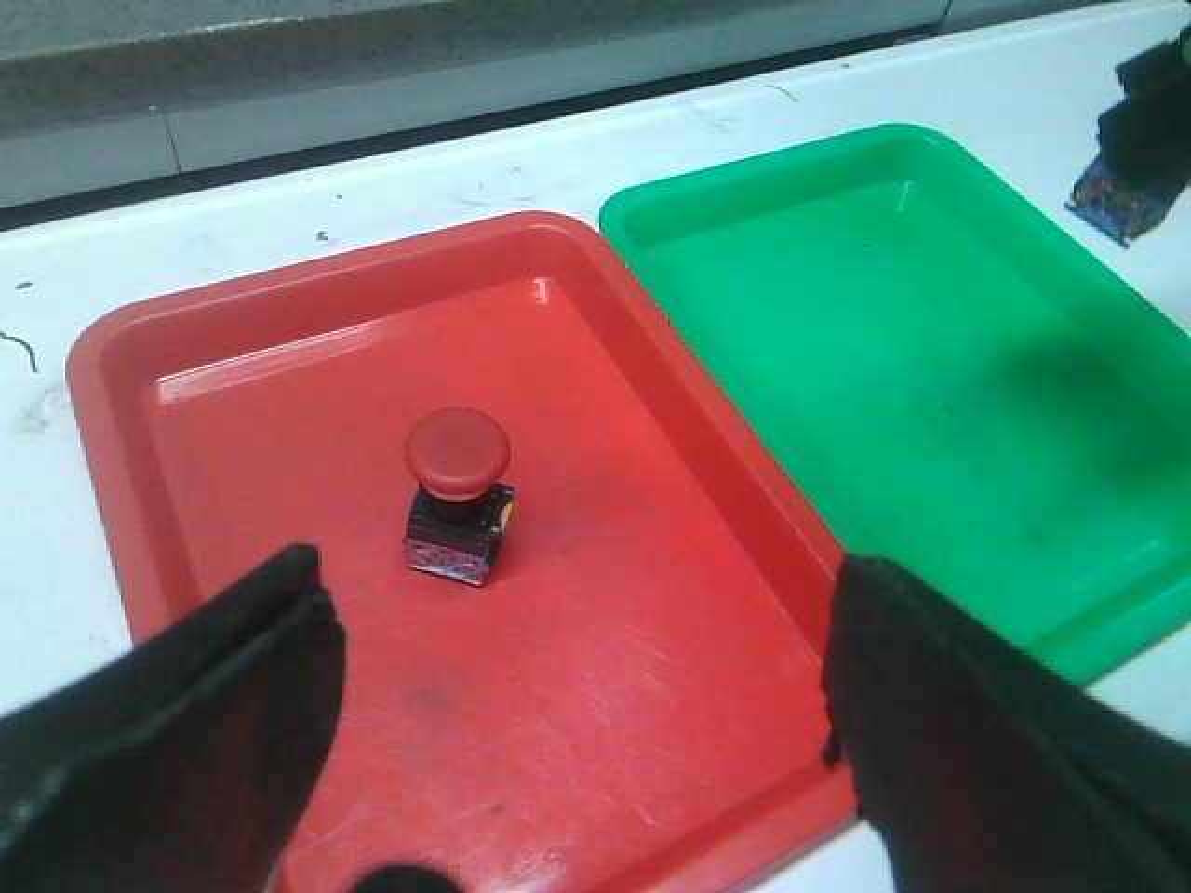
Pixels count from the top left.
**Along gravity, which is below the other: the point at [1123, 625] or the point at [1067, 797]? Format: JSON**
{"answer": "point at [1123, 625]"}

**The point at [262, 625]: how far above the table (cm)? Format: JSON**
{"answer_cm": 25.6}

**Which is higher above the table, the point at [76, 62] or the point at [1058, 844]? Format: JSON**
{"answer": "point at [1058, 844]"}

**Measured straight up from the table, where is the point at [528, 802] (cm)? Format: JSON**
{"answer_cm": 0.0}

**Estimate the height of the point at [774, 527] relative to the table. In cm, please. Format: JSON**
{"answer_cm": 2.1}

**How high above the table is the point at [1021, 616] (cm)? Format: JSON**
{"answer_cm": 0.0}

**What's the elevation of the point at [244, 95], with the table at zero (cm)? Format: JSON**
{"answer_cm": 5.4}

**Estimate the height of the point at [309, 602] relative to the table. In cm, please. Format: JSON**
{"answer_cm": 25.1}

